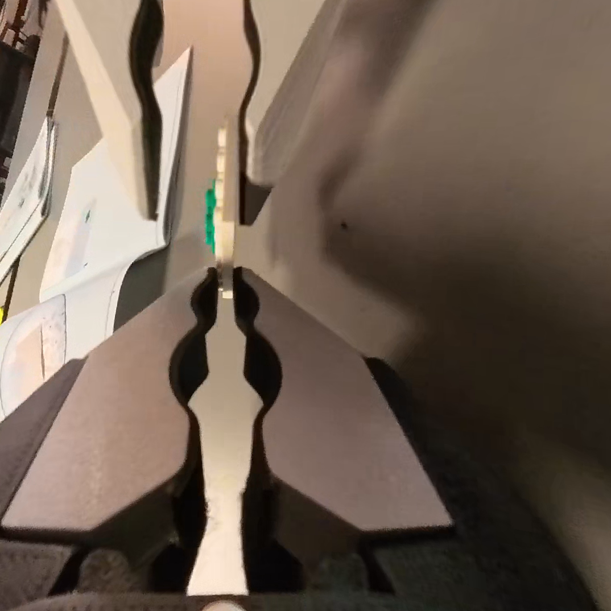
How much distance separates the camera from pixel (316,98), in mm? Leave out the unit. 176
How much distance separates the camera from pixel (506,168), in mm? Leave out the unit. 122
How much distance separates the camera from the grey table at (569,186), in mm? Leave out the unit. 111
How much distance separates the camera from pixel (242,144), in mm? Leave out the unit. 111
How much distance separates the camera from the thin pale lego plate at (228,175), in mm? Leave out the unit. 111
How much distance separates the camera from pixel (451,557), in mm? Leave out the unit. 65
